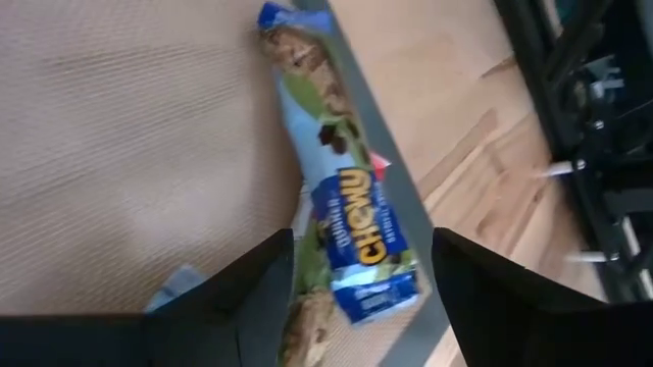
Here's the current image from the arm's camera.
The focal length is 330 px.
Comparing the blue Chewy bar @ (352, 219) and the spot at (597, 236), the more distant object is the spot at (597, 236).
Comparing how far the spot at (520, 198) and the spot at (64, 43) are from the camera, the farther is the spot at (520, 198).
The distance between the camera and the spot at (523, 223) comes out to 28.2cm.
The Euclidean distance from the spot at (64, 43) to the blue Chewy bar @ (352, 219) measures 10.8cm.
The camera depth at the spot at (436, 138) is 22.2cm.
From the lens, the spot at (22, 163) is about 9.3cm away.
